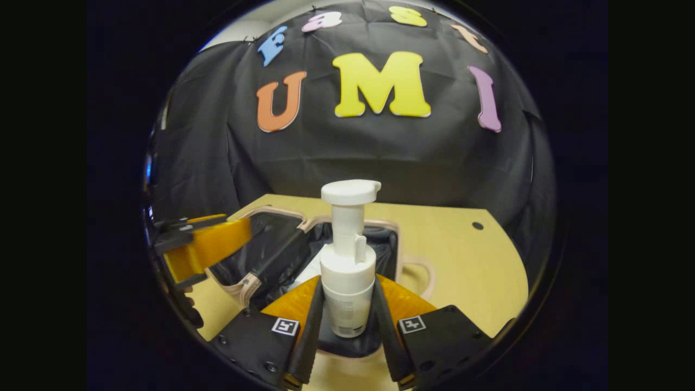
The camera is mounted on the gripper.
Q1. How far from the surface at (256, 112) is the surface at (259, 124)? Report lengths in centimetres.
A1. 6.4 centimeters

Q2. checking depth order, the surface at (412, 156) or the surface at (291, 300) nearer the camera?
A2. The surface at (291, 300)

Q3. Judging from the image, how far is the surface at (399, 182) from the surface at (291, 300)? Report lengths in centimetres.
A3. 67.1 centimeters

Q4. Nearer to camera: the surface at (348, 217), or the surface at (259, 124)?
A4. The surface at (348, 217)

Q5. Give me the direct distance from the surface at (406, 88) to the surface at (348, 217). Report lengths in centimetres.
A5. 72.3 centimeters

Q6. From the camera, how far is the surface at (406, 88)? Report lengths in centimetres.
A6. 50.3 centimeters

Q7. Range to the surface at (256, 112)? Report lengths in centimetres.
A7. 54.6 centimeters

